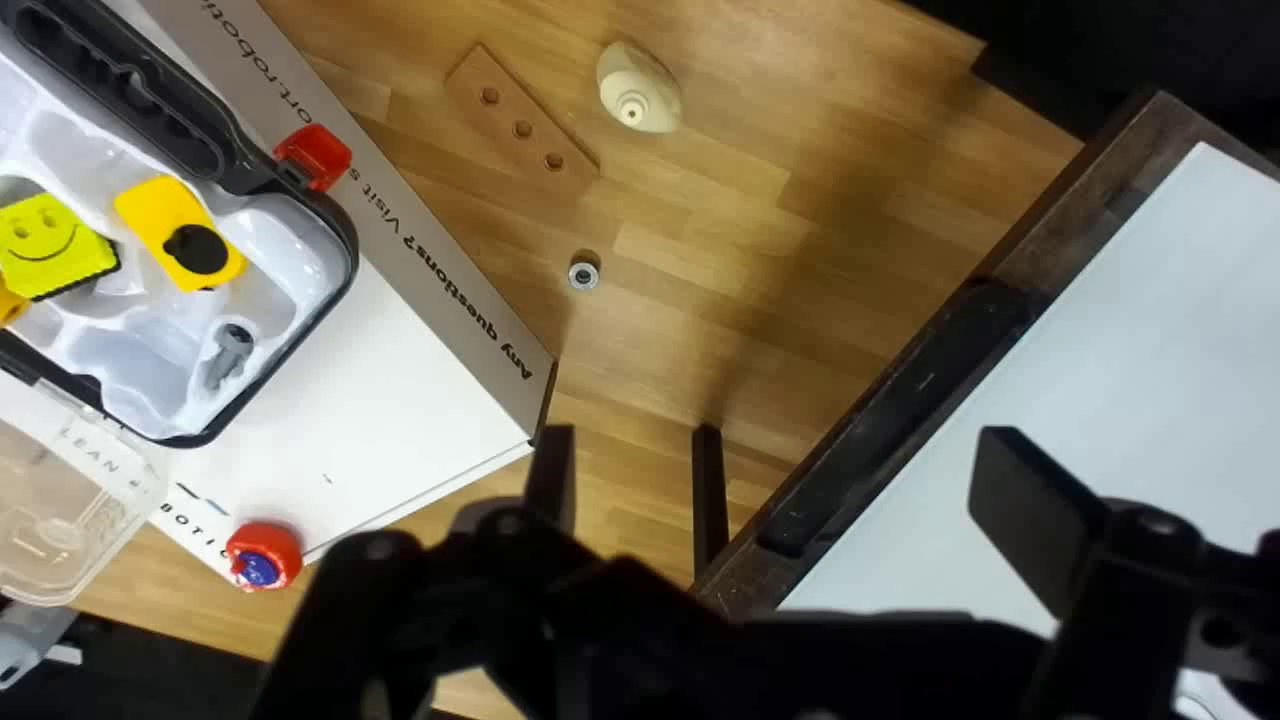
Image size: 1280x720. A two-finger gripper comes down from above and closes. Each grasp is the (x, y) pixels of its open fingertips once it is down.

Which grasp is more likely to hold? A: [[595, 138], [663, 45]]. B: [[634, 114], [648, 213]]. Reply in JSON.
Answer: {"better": "A", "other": "finger_hits_object"}

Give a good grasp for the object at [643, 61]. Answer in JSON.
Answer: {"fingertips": [[611, 153], [663, 41]]}

